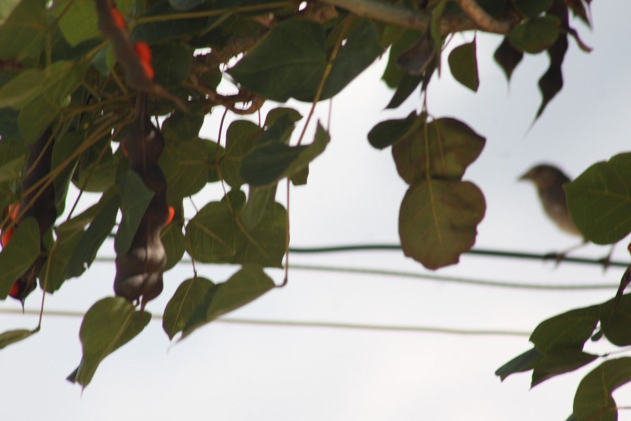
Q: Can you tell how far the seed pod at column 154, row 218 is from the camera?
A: 93.8 centimeters
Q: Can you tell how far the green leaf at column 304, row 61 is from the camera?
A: 92.8 centimeters
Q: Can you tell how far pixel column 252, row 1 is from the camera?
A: 95.1 centimeters
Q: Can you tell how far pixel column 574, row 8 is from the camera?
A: 98.7 centimeters
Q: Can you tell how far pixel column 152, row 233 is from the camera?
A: 93.8 centimeters
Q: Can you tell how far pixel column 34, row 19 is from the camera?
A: 93.7 centimeters
